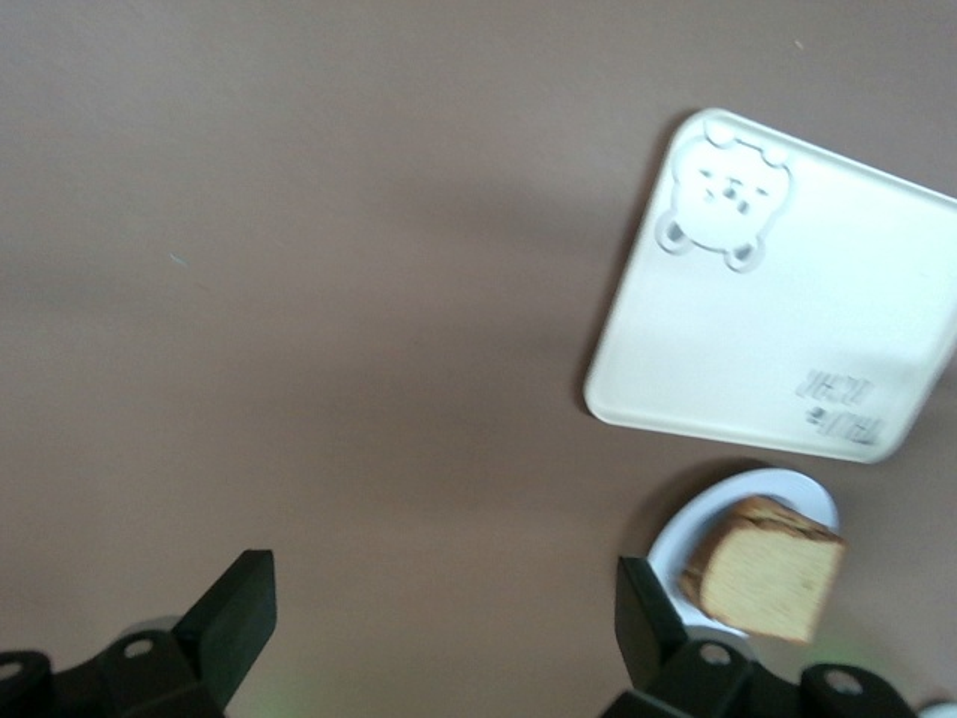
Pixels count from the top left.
Would you mind estimating how wide the bread is? A rough figure will do.
=> approximately 14cm
